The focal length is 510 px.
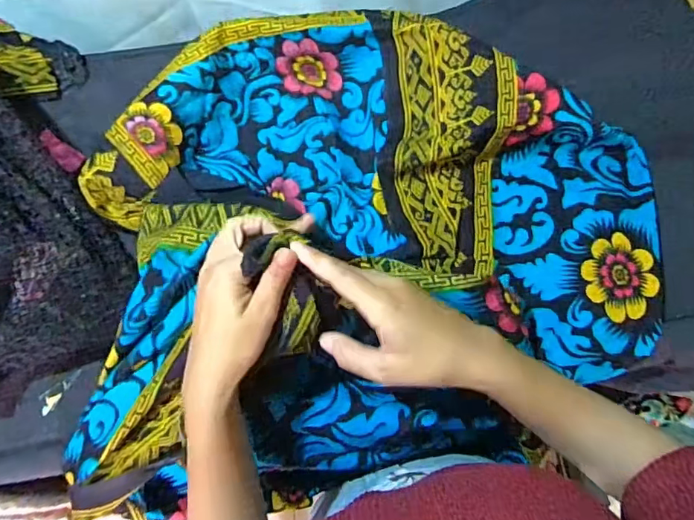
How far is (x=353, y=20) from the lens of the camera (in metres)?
0.56

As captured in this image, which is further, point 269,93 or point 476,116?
point 269,93

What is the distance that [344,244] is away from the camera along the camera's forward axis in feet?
1.77

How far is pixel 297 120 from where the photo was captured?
0.59 m

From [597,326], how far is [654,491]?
158 mm

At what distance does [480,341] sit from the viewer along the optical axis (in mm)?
361

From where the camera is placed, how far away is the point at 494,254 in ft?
1.72

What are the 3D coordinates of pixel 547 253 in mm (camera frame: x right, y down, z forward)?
(209, -7, 520)

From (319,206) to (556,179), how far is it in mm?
260

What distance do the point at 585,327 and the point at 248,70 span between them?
0.46 meters

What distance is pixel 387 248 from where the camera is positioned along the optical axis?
1.681ft

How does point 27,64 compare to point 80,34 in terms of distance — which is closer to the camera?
point 27,64

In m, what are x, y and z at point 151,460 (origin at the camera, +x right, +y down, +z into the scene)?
(-0.162, 0.168, 0.447)

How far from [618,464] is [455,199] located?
0.926 feet

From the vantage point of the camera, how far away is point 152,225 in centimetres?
48.9

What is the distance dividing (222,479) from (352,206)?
292 millimetres

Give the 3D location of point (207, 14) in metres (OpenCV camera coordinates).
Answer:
(-0.224, -0.401, 0.825)

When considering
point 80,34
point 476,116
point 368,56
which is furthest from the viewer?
point 80,34

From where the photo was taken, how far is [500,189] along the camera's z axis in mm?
548

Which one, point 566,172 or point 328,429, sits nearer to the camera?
point 328,429

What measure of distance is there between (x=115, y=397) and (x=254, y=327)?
7.01 inches

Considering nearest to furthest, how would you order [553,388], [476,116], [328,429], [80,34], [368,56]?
[553,388]
[328,429]
[476,116]
[368,56]
[80,34]

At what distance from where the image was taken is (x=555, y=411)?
36.4 centimetres
